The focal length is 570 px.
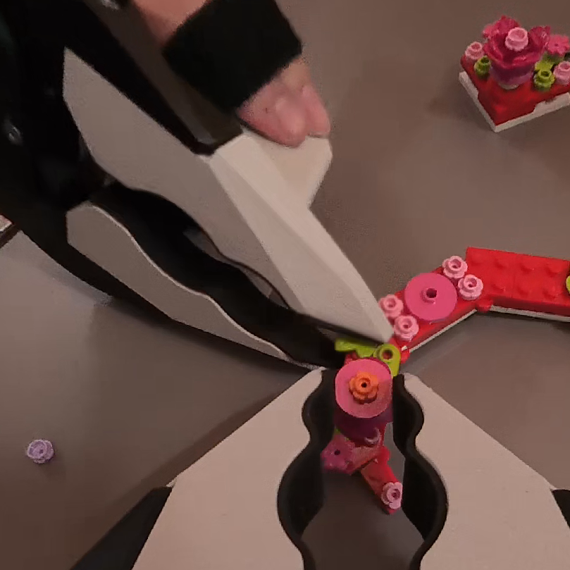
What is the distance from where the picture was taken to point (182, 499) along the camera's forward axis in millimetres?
91

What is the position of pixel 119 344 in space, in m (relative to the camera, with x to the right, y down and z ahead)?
(-0.057, 0.024, 0.208)

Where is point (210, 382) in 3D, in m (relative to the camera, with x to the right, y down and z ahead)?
(-0.024, 0.035, 0.192)

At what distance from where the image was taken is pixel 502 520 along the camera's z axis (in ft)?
0.258

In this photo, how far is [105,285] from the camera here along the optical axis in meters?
0.205

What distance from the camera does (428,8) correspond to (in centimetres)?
28.0

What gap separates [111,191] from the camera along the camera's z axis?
0.189 meters

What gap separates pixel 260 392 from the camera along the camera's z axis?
186 mm

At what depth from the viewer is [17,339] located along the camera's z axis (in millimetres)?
218

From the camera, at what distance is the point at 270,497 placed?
3.50 inches

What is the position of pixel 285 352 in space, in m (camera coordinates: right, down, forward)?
(0.001, 0.022, 0.174)

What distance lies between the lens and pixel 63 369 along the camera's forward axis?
20.7 cm
